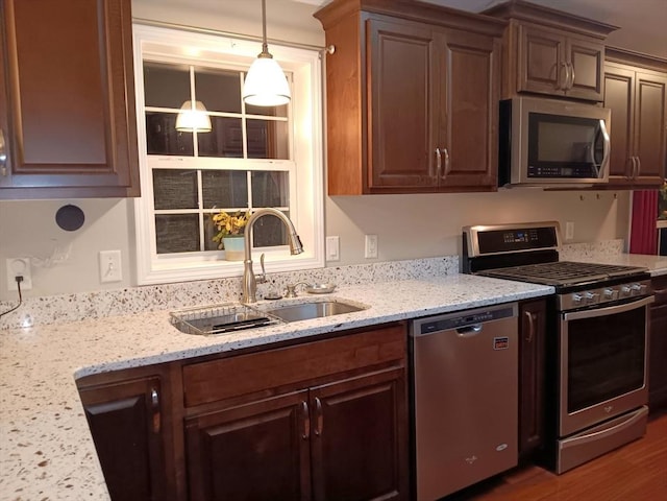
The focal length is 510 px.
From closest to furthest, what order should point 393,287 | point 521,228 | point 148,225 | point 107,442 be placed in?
1. point 107,442
2. point 148,225
3. point 393,287
4. point 521,228

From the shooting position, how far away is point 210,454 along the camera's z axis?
167 cm

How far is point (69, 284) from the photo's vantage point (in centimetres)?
199

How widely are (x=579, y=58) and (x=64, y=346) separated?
286 centimetres

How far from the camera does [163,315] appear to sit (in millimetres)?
2051

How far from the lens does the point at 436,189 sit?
2.49 m

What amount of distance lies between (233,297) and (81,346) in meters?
0.76

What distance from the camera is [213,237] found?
8.12 ft

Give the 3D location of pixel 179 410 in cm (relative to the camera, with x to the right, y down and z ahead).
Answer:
(-49, 51, 162)

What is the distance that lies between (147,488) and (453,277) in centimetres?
186

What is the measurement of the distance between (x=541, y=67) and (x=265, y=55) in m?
1.56

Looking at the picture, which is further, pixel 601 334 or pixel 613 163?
pixel 613 163

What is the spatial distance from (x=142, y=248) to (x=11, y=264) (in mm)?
459

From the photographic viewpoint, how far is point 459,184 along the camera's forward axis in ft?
8.36

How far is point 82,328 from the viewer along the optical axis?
1877mm

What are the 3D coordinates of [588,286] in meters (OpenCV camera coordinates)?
(1.25, 0.18, 2.52)

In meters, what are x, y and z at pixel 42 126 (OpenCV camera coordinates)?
(-0.90, -0.38, 1.58)

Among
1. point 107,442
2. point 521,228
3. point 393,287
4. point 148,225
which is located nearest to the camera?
point 107,442

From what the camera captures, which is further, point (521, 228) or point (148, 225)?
point (521, 228)

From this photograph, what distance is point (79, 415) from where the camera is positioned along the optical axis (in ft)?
3.72

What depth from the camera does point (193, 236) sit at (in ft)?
7.97

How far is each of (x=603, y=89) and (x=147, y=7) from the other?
8.16 ft

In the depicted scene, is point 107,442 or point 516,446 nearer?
point 107,442
